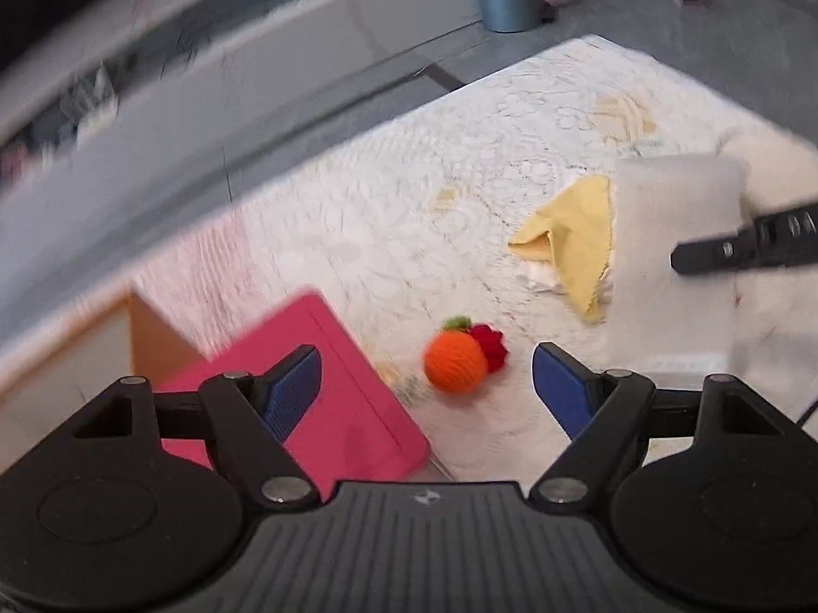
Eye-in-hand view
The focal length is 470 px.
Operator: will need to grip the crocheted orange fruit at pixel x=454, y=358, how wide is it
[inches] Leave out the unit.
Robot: 1.6
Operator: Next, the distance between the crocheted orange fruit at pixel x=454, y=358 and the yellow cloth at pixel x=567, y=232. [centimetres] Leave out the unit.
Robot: 13.2
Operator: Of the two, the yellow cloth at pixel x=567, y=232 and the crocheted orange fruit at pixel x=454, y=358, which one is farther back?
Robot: yellow cloth
